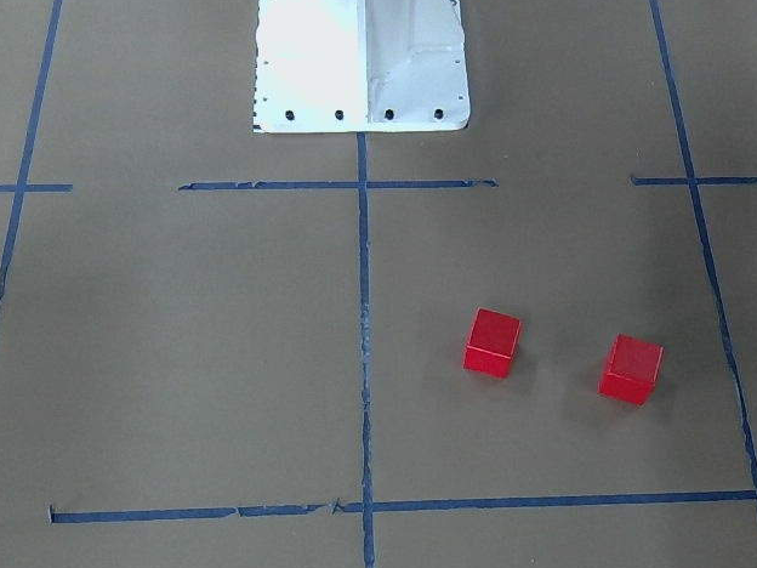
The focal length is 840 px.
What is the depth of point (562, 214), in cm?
99.5
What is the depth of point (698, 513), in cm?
84.6
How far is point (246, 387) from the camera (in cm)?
88.5
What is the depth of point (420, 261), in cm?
95.6
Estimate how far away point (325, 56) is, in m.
1.04
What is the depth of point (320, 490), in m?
0.84
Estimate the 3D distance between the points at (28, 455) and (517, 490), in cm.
49.4
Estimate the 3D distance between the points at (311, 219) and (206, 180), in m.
0.14
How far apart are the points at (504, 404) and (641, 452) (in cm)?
15.1
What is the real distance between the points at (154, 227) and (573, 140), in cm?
51.5
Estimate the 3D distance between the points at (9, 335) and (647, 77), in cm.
83.2
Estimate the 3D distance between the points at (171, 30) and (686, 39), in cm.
67.6
